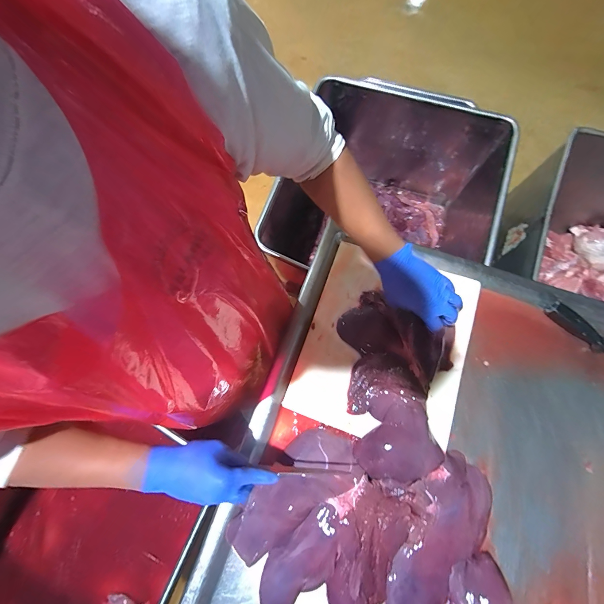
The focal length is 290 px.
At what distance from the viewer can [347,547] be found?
48.7cm

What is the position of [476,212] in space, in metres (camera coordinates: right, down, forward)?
(0.812, -0.417, 1.369)

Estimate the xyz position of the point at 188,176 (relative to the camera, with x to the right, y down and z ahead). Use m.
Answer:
(-0.080, -0.088, 0.207)

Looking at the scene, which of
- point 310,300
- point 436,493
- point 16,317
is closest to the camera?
point 16,317

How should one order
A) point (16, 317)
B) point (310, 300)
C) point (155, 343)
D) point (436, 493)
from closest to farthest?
point (16, 317)
point (155, 343)
point (436, 493)
point (310, 300)

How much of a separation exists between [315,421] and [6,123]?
0.55 metres

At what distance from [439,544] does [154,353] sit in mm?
540

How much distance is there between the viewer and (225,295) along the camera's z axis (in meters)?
0.31

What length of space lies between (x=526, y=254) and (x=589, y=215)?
0.54 metres

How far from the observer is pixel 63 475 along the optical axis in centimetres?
36.3

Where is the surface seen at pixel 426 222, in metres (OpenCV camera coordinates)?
(0.566, -0.364, 1.341)

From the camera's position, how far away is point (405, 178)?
1336 mm

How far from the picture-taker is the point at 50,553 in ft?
2.97

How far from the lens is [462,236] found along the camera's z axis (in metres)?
1.43

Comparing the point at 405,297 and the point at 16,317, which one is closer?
the point at 16,317

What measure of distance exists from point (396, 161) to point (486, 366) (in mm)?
1084

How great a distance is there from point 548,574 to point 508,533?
0.09 meters

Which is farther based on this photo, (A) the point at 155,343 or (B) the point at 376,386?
(B) the point at 376,386

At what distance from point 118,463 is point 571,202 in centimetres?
163.7

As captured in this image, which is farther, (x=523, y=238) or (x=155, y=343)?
(x=523, y=238)

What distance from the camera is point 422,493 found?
0.49 meters

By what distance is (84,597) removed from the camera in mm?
882

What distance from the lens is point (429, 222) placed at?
133.7 centimetres
